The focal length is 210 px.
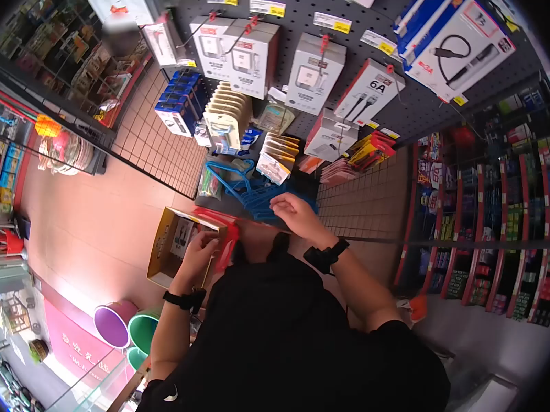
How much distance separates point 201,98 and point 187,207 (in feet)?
3.051

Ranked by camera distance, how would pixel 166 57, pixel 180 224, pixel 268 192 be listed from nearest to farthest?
pixel 166 57 → pixel 180 224 → pixel 268 192

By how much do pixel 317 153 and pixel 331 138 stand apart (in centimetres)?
11.2

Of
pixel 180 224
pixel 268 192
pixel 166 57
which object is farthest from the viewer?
pixel 268 192

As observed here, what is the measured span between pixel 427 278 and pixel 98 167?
265.7 cm

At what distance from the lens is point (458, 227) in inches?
40.22

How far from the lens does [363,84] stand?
1.086ft

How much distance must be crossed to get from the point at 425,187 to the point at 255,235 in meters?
1.392

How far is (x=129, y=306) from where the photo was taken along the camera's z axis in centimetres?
118.7

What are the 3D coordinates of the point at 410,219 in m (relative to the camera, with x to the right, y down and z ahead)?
(1.092, 0.106, 1.444)

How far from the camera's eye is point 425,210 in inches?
52.04

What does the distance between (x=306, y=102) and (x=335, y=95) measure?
120 millimetres

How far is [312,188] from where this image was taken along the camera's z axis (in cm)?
137.8

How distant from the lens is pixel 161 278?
71.9 cm

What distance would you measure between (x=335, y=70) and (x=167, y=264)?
899 mm

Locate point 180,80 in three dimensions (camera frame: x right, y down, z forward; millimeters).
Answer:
(-262, -360, 479)

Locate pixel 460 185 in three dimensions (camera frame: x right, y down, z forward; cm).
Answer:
(134.4, -15.1, 107.7)

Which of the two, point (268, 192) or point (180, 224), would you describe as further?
point (268, 192)

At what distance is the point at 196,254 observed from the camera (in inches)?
17.65

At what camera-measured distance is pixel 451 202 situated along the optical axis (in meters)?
1.133

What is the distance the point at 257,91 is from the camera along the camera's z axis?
1.349ft
